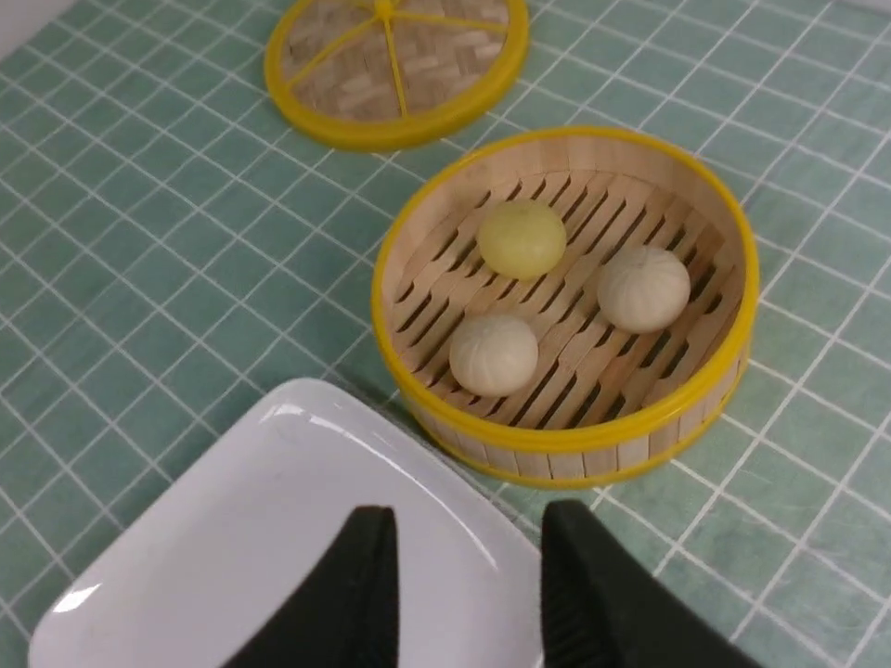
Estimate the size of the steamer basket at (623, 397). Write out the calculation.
Physical size ≈ 22.1 cm
Edge pixels: (371, 307), (755, 307)
Size in the image = 755 - 371 = 384 px
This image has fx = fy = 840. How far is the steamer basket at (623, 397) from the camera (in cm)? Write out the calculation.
Distance = focal length * physical size / size in the image = 840 * 22.1 / 384 = 48.3 cm
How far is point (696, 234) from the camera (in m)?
0.534
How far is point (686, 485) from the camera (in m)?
0.483
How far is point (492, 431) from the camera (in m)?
0.453
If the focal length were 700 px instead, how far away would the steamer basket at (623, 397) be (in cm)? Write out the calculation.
Distance = focal length * physical size / size in the image = 700 * 22.1 / 384 = 40.3 cm
